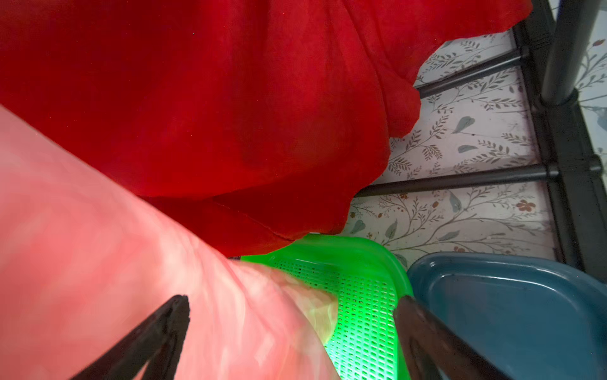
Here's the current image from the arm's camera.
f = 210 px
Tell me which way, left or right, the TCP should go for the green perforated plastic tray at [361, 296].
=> I'm going with right.
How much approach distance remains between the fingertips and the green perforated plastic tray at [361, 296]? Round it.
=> About 0.18 m, forward only.
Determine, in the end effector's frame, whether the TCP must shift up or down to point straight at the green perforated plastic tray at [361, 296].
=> Go down.
